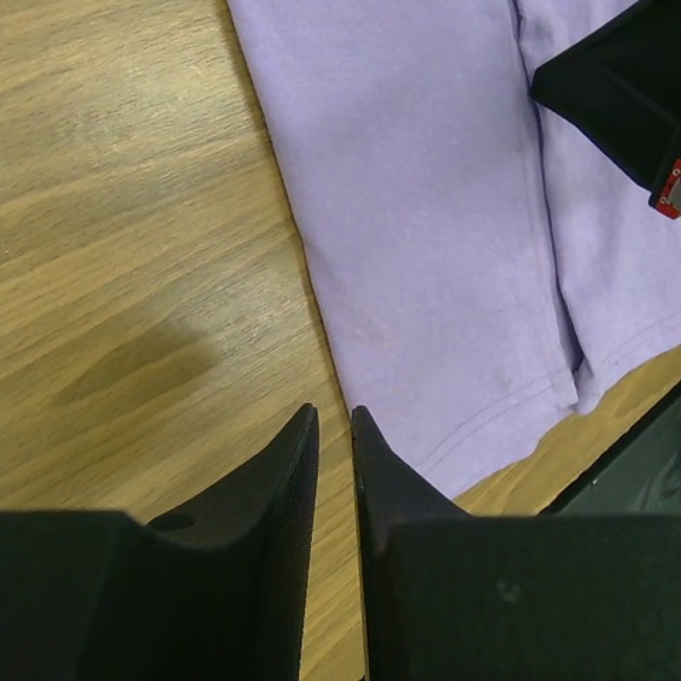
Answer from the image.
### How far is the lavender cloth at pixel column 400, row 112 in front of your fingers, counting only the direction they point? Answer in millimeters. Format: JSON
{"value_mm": 117}

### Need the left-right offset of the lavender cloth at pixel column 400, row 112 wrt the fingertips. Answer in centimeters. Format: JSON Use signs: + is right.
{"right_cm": 2.3}

